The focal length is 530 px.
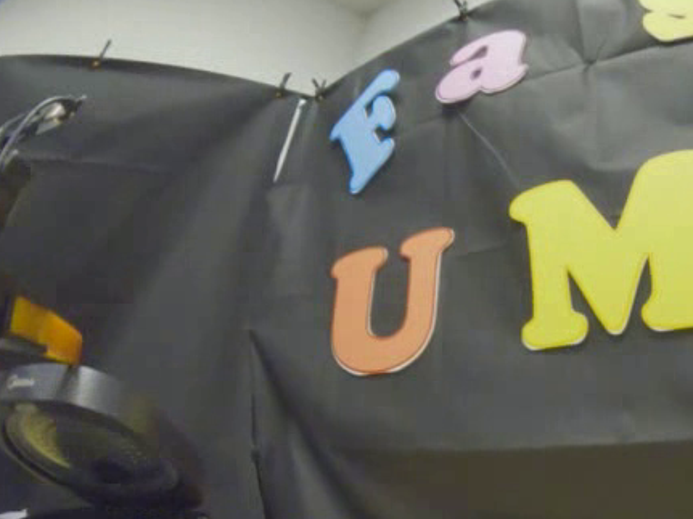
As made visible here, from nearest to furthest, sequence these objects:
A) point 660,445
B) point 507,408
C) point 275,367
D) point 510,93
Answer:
point 660,445 < point 507,408 < point 510,93 < point 275,367

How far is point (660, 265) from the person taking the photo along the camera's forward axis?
25.63 inches

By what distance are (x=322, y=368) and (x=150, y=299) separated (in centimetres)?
45.8

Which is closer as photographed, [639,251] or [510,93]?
[639,251]

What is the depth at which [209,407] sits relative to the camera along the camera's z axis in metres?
1.205

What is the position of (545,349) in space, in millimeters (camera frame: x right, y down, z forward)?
(306, 154, 758)

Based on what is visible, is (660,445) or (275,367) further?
(275,367)

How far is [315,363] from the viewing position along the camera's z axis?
1.168m

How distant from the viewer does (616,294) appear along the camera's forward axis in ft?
2.265

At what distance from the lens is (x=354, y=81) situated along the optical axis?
1.500m

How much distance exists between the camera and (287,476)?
1.177m

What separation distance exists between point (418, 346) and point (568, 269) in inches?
12.98

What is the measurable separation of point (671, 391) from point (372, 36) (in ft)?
6.308

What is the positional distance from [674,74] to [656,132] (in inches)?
5.61

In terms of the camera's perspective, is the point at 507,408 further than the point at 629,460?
Yes

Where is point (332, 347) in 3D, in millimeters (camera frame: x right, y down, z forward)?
(-32, 214, 1170)

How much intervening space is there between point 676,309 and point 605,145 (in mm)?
344

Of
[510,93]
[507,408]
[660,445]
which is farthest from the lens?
[510,93]

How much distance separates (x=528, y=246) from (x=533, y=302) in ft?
0.367

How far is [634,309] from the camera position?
0.665 meters

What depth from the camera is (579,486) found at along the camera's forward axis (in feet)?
2.136

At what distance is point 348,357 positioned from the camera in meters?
1.111

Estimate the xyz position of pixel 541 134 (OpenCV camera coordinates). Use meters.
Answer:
(0.320, -0.268, 0.900)
